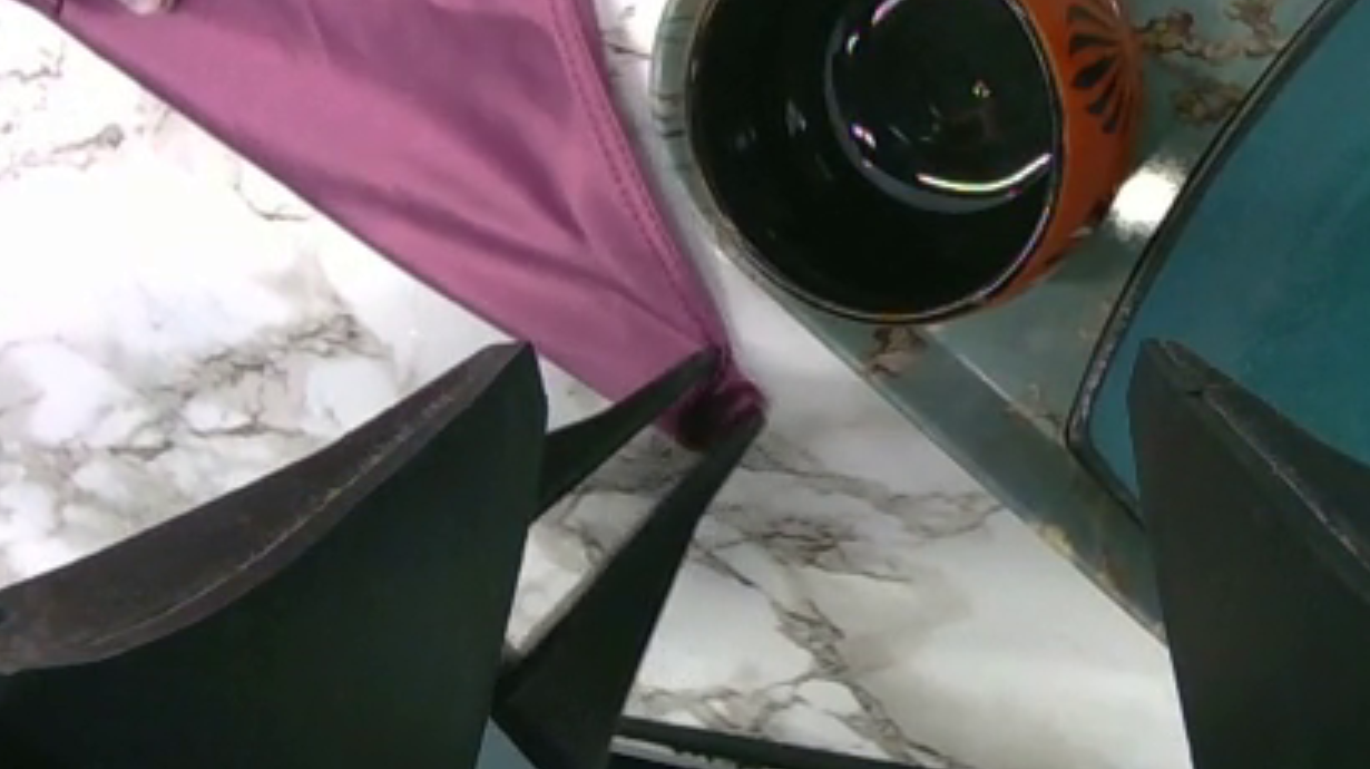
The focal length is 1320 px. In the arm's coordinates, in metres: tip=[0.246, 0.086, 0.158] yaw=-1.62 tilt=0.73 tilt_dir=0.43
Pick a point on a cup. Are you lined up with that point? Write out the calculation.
Cup: at (917, 61)
Spot straight below the gripper: (1027, 211)
Error right in the image ≈ -0.034 m
Error up in the image ≈ 0.019 m
Image right, in the arm's axes = (cos(yaw), sin(yaw)) = (cos(-1.62), sin(-1.62)) = (-0.049, -0.999)
Image up, in the arm's axes = (-sin(yaw), cos(yaw)) = (0.999, -0.049)
Move = error right × image right + error up × image up = -0.034 × (-0.049, -0.999) + 0.019 × (0.999, -0.049) = (0.021, 0.033) m
Target = tip + move = (0.246, 0.086) + (0.021, 0.033) = (0.267, 0.119) m
Distance to move = √(0.021² + 0.033²) = 0.039 m
Lined up (within 0.02 m)? 0.039 ≥ 0.02, so no
